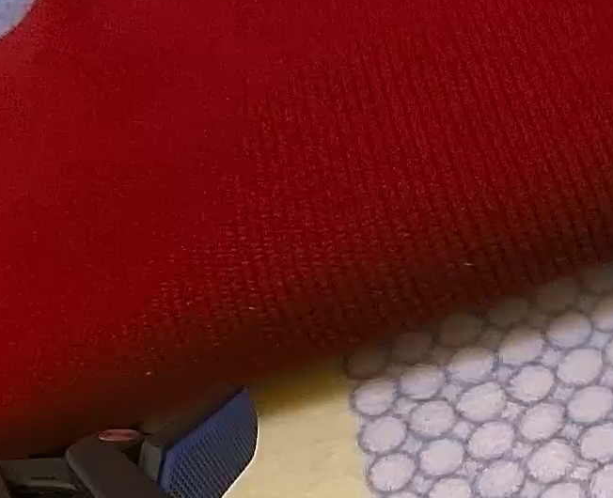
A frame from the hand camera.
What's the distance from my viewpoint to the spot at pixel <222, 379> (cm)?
24.5 centimeters.

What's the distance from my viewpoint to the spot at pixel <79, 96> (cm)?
32.3 centimeters.

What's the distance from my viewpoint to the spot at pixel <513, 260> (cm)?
21.0 centimeters.

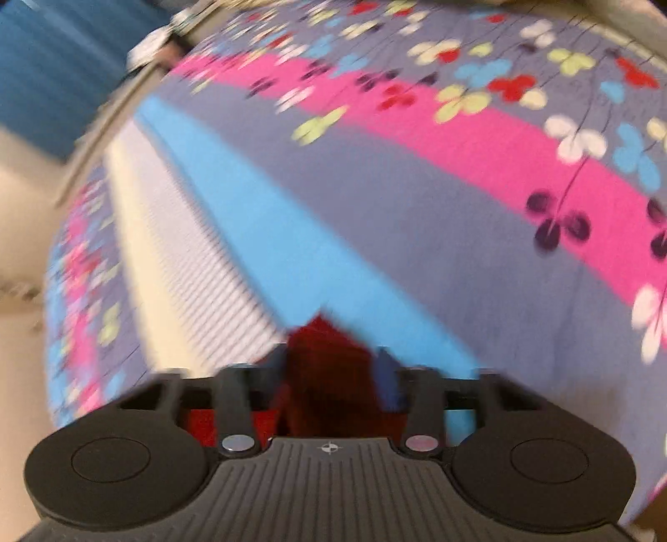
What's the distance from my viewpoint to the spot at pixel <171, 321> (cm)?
39.9 centimeters.

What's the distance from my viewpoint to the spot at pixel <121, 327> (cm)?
46.9 centimeters.

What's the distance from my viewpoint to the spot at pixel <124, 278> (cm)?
51.8 centimeters.

